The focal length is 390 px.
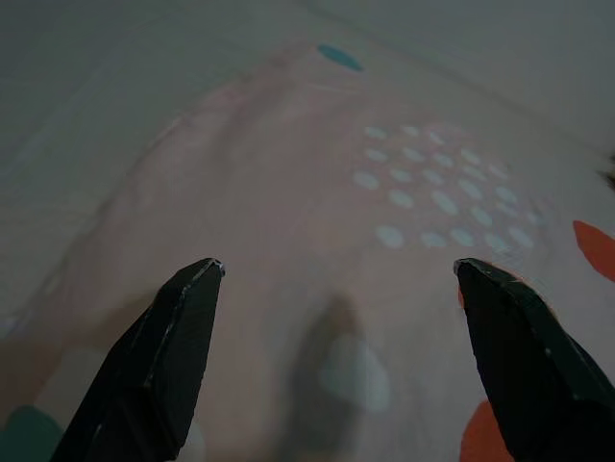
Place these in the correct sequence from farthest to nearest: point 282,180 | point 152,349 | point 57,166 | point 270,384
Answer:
point 57,166
point 282,180
point 270,384
point 152,349

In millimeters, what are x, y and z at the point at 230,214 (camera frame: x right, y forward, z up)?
(-35, 170, 7)

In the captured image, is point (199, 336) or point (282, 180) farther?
point (282, 180)

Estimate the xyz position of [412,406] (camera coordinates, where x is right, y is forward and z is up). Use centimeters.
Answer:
(3.6, 13.6, -6.2)

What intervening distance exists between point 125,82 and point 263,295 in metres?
0.385

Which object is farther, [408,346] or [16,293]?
[16,293]

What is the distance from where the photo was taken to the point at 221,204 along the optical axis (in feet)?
0.566

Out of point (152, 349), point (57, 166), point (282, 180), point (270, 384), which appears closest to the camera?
point (152, 349)

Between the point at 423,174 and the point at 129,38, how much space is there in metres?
0.450

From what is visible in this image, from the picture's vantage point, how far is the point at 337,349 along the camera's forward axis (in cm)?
14.2

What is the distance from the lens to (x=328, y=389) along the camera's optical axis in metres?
0.135

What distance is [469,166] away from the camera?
0.237 m

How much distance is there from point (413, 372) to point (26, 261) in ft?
0.849

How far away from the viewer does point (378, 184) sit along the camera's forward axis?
0.202 m

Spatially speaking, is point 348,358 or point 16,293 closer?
point 348,358

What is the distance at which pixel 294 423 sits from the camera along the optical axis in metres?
0.127

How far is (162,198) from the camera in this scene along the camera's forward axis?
17.1 centimetres

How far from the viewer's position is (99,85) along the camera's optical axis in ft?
1.349

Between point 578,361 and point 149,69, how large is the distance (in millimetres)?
501

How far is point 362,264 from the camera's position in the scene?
16.5cm

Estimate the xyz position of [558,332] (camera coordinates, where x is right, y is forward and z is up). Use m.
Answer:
(0.048, 0.076, -0.020)

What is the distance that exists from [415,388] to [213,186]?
4.72 inches

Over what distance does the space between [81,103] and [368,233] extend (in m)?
0.351
